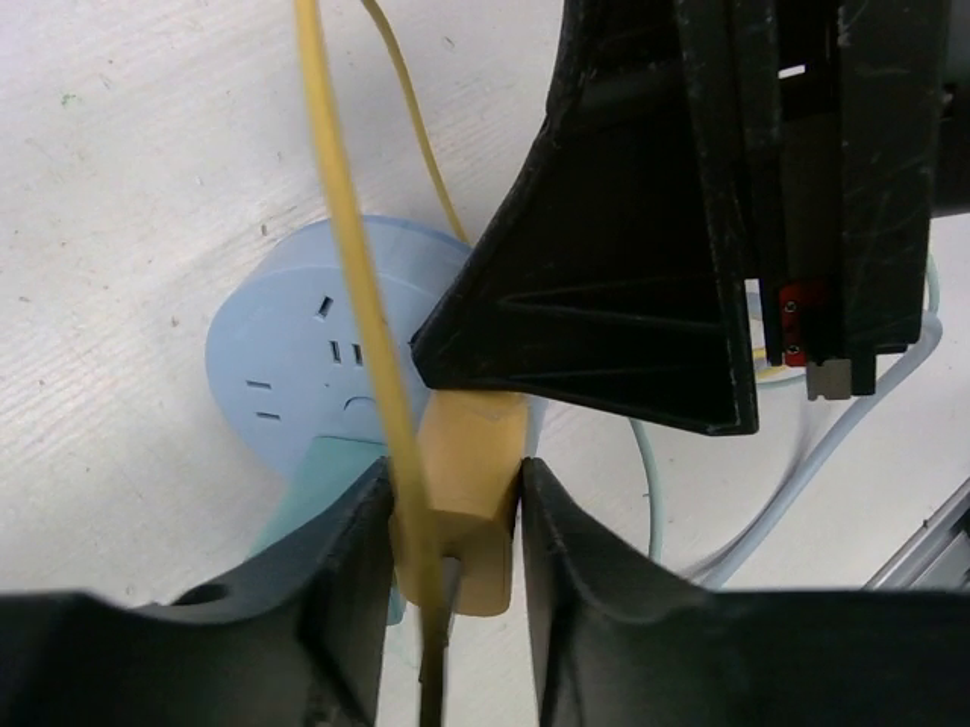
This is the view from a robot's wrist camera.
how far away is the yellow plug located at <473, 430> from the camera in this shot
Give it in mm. Around 135mm
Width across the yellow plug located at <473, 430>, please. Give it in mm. Around 19mm
